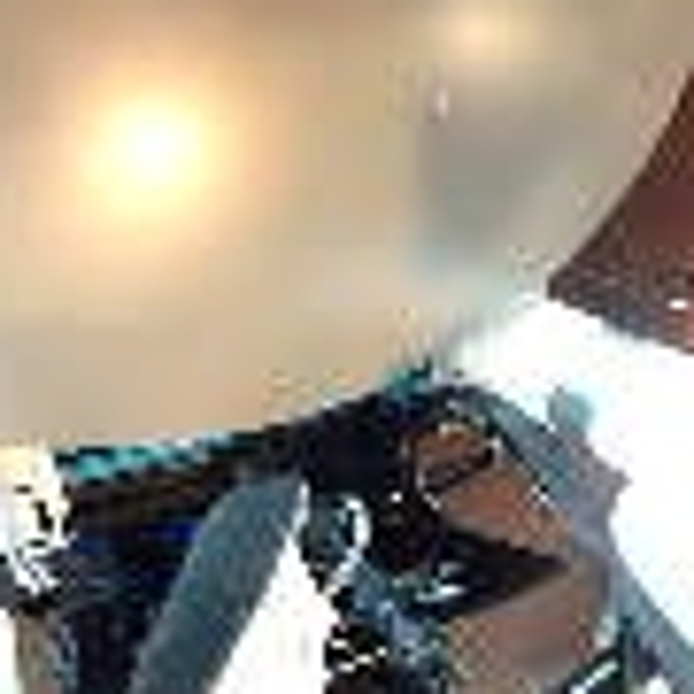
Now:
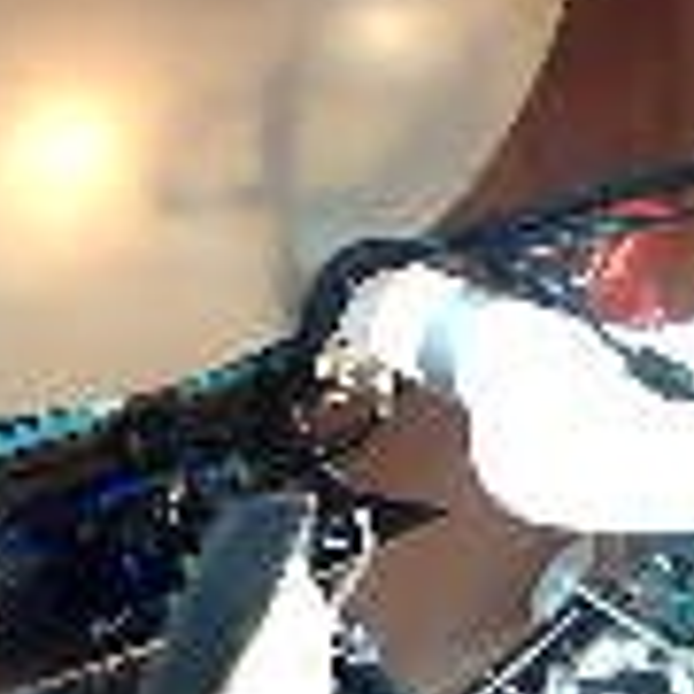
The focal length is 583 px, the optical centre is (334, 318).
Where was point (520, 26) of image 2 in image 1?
[653, 36]
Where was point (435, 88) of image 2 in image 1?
[568, 99]
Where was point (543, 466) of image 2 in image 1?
[678, 519]
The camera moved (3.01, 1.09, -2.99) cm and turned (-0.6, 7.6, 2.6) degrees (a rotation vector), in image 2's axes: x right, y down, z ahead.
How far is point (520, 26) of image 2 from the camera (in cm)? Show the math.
Match in image 1: (653, 36)
Lens distortion: too large to triangulate
Depth by eye ~ 47.7 cm
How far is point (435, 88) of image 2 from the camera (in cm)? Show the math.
Match in image 1: (568, 99)
Lens distortion: too large to triangulate
Depth by eye ~ 44.3 cm
